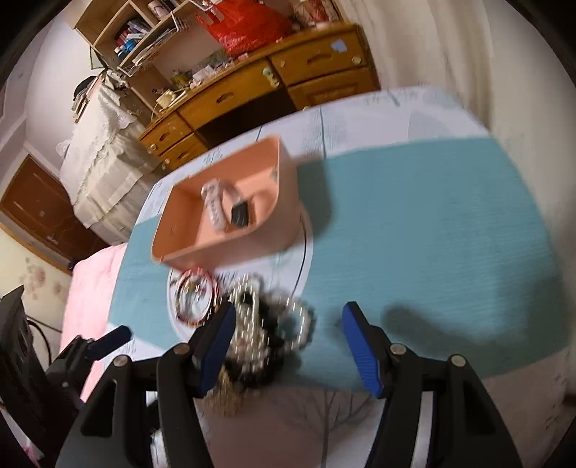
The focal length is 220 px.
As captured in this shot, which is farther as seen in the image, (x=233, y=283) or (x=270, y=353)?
(x=233, y=283)

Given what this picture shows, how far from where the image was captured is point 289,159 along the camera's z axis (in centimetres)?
22.7

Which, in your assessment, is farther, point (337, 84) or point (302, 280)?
point (337, 84)

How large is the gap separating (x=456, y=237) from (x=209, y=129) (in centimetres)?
109.7

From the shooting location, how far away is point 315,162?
0.24m

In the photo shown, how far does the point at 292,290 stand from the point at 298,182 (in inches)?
4.76

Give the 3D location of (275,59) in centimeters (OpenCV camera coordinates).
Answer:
(-4.9, -68.0, 57.9)

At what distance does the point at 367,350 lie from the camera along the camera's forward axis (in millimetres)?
78

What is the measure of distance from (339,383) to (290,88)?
2.964 ft

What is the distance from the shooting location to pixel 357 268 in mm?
165

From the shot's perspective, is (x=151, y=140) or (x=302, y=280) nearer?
(x=302, y=280)

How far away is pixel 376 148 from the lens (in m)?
0.21

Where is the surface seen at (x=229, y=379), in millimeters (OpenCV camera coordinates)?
(-48, 106, 150)

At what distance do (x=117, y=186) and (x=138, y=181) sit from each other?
226 millimetres

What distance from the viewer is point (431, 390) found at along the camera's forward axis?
59mm

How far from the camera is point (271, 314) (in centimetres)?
16.6

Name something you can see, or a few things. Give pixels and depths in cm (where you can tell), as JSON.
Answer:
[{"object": "pink bedspread", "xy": [86, 288]}, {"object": "wooden desk", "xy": [252, 90], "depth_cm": 70.5}, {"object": "teal mat", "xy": [414, 234], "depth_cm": 15.4}]

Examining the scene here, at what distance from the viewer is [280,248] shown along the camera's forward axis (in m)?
0.20
